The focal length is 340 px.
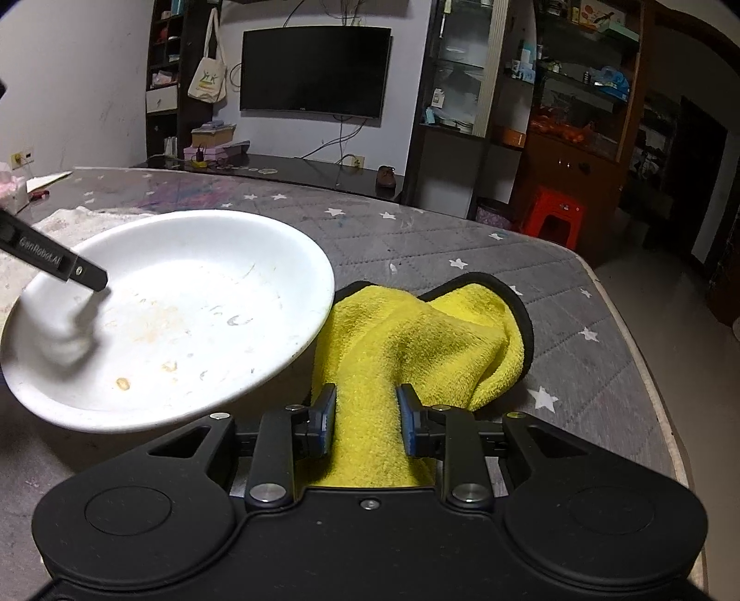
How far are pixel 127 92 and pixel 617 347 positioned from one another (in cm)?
281.5

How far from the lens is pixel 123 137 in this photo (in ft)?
5.813

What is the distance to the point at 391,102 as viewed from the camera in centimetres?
186.6

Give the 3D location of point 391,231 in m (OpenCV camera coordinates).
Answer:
(0.024, -0.082, 0.375)

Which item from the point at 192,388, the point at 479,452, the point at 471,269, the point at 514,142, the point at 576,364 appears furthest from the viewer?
the point at 514,142

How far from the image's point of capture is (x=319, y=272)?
20.3 centimetres

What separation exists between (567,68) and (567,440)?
2.420 metres

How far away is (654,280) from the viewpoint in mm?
2274

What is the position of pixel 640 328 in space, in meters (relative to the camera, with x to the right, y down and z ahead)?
(1.619, 0.134, 1.594)

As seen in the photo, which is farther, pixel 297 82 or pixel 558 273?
pixel 297 82

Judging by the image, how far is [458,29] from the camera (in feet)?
4.336

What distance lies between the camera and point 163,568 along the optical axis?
31mm

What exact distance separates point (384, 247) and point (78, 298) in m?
0.280

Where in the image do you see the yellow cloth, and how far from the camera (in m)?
(416,338), 0.169 m

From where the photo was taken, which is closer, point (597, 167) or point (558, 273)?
point (558, 273)

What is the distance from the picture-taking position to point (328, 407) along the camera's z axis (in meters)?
0.108

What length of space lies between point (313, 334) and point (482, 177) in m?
2.021

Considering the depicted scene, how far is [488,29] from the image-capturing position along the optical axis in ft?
4.174
